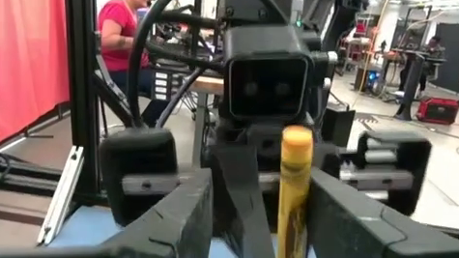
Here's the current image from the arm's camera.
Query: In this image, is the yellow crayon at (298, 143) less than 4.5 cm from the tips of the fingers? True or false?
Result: true
